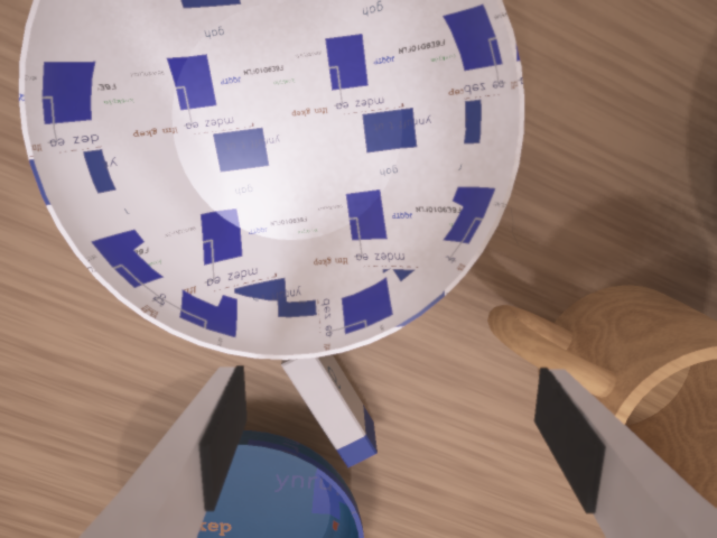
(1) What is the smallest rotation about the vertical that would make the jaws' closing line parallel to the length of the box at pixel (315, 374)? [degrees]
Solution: Around 61 deg.
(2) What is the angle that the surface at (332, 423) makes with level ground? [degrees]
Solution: Around 0 deg.
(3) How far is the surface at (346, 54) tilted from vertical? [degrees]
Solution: Around 90 deg.
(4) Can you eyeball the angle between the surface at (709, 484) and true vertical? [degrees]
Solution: Around 0 deg.
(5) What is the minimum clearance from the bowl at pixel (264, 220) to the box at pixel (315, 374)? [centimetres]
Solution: Around 1.3 cm.
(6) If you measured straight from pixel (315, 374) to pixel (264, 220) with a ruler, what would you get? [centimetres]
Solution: Around 6.3 cm.
